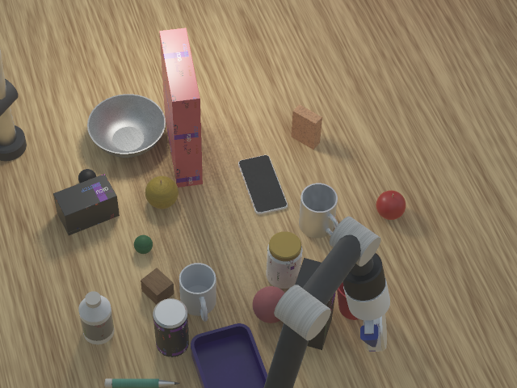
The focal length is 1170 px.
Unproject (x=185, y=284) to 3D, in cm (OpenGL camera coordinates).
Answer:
(-14.9, -18.3, -237.4)

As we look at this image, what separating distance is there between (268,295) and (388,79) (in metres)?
0.71

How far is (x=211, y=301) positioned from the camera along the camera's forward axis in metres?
2.34

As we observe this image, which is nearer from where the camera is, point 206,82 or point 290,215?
point 290,215

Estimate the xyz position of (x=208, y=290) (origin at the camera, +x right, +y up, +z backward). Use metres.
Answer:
(-0.098, -0.191, -2.302)

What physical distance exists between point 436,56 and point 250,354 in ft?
3.04

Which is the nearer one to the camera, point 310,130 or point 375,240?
point 375,240

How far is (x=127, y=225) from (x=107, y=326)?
28.2 cm

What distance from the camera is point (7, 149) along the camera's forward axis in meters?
2.56

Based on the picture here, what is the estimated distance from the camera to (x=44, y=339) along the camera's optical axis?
91.53 inches

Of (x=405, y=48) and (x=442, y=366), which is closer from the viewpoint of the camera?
(x=442, y=366)

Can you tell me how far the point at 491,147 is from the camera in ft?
8.67

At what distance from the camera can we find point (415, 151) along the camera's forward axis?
8.628 ft

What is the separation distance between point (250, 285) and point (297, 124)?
406 millimetres

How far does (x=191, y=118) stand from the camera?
2376mm

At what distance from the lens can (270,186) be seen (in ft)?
8.38

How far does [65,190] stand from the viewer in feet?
8.05
